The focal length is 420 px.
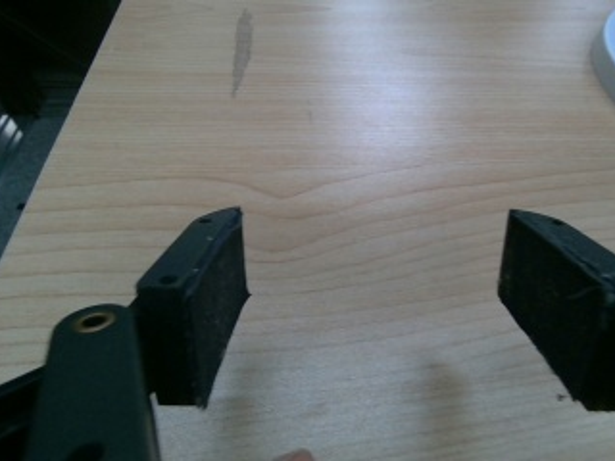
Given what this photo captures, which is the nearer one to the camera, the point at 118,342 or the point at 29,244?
the point at 118,342

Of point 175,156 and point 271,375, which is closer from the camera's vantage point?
point 271,375

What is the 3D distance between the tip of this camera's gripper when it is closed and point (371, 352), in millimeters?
30

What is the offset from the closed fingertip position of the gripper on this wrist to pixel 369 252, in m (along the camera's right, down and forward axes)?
(0.004, 0.001, 0.029)

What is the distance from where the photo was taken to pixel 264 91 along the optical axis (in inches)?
7.86

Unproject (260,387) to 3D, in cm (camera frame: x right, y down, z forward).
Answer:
(-1.2, 4.2, 11.3)

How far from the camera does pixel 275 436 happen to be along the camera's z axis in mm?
105

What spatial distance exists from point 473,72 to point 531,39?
2.39 inches

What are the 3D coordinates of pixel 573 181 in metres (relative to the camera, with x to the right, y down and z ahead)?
(0.110, -0.020, 0.164)

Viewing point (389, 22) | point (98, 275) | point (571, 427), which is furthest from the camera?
point (389, 22)

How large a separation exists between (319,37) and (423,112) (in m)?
0.08

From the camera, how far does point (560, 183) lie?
0.16m

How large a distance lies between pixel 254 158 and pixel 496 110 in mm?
118

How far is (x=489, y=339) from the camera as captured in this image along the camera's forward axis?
12.1 centimetres

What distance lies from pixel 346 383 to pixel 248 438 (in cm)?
2.9

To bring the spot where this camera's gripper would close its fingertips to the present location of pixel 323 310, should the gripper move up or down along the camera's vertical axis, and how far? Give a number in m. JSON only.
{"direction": "down", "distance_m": 0.018}

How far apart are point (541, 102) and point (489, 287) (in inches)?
4.74

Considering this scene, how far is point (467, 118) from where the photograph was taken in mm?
190

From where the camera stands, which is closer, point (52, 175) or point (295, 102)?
point (52, 175)

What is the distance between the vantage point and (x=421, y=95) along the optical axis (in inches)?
7.88

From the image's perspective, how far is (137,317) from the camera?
69mm

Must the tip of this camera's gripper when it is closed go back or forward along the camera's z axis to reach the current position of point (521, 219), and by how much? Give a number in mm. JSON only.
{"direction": "back", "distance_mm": 21}

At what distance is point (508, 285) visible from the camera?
96 mm

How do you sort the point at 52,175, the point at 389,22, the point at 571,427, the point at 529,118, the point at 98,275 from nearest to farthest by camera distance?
the point at 571,427 < the point at 98,275 < the point at 52,175 < the point at 529,118 < the point at 389,22

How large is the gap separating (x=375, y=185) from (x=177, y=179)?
3.00 inches

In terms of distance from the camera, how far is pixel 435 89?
0.668 feet

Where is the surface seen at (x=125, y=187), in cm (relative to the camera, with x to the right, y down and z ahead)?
(-6.8, -1.6, 15.9)
